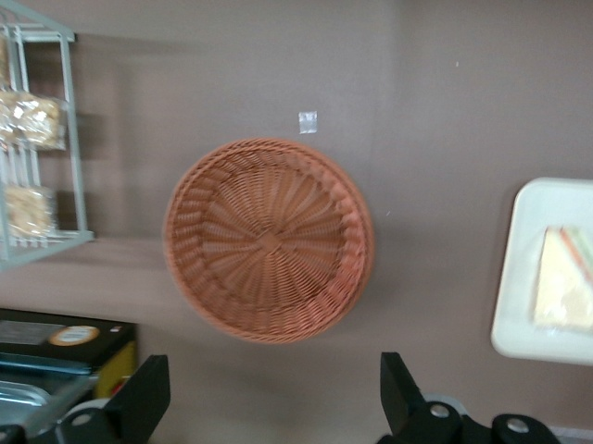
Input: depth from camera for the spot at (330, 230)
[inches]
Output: around 20.7 in
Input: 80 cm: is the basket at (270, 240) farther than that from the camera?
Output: no
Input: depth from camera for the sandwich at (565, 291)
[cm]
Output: around 52.3 cm
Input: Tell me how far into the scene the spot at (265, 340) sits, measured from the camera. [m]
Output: around 0.524 m
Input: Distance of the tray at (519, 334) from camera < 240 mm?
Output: no
